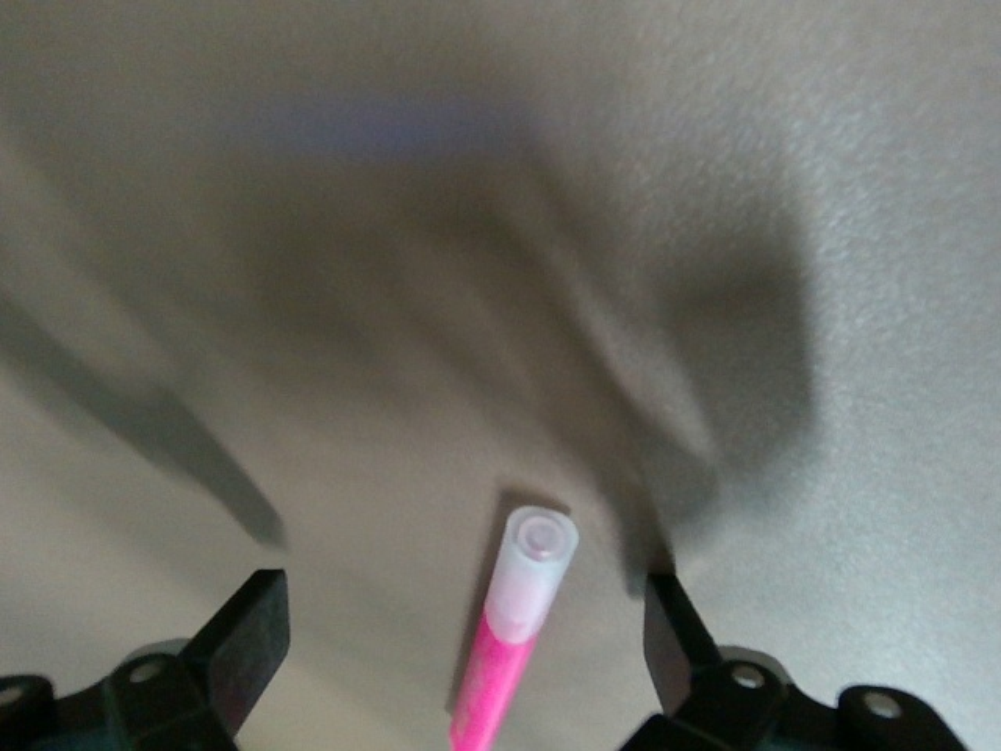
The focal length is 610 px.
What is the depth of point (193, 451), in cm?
13.2
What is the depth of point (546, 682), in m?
0.184
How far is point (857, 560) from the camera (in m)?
0.126
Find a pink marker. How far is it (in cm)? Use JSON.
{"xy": [540, 535], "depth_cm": 12.7}
